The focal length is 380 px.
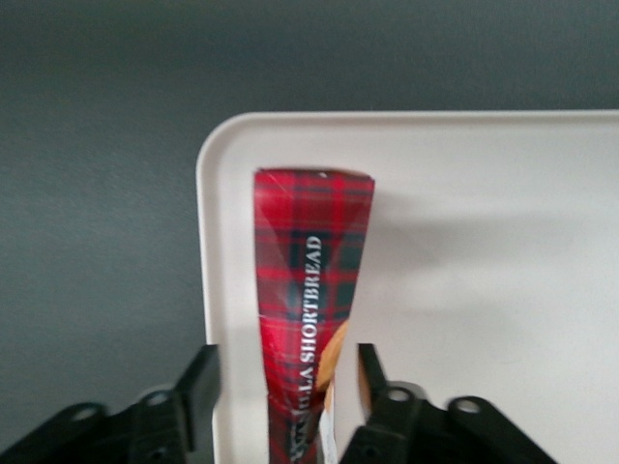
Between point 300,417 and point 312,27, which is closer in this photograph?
point 300,417

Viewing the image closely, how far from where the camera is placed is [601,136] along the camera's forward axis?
238 millimetres

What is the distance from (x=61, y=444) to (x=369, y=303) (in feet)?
0.568

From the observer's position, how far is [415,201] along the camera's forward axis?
0.231 m

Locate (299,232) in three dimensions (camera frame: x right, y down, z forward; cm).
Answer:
(-0.4, -0.1, 11.9)

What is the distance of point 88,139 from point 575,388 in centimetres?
34.7

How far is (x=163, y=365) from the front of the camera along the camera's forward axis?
227 millimetres

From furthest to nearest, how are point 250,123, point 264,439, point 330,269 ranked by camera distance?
point 264,439, point 250,123, point 330,269

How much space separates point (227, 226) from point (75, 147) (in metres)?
0.095

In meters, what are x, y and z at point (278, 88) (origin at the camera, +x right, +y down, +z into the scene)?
(-0.020, -0.086, 0.218)

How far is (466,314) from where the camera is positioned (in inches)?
9.51

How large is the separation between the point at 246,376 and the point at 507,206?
196 mm

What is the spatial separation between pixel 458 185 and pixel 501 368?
126 mm

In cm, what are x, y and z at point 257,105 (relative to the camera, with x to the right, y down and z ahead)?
(-3.2, -7.6, 21.7)

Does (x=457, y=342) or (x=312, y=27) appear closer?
(x=312, y=27)

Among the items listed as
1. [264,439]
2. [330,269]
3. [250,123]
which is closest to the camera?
[330,269]

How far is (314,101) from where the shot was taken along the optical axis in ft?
0.723

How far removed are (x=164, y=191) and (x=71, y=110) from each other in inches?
2.63

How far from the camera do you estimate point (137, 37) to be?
0.681 feet

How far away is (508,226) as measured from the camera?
238 mm

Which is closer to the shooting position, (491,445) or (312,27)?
(491,445)

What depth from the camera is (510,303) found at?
0.244m

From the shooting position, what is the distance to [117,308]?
0.727 feet
